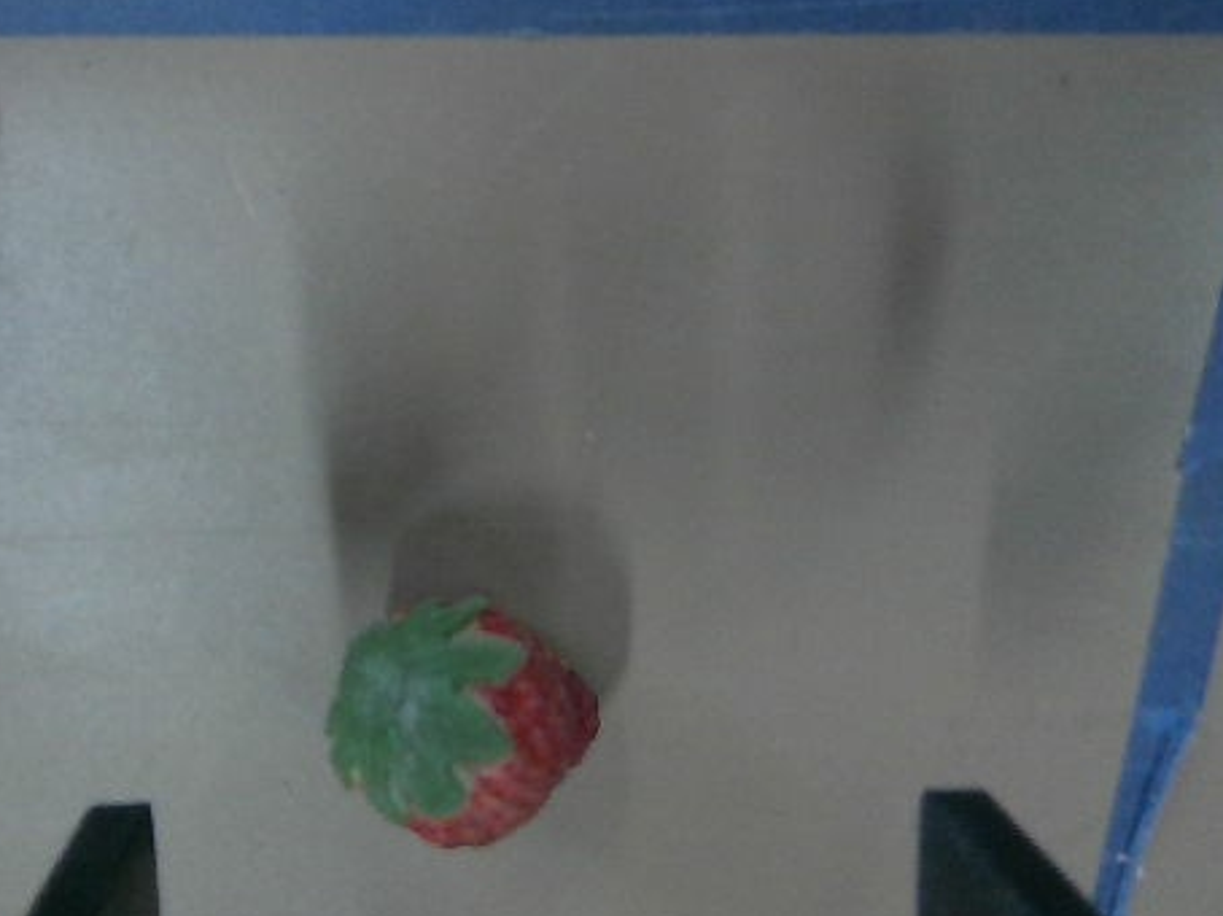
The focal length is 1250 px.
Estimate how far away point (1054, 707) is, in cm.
18.2
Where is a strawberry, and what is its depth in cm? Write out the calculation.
Location: (464, 720)
Edges: (356, 639), (547, 796)
Apparent size = √((547 - 356)² + (796 - 639)²) = 247 px
Actual size ≈ 3.1 cm
Distance from the camera = focal length · actual size / apparent size = 1250 · 3.1 / 247 = 15.7 cm
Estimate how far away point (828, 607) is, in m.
0.178
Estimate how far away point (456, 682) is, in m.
0.155
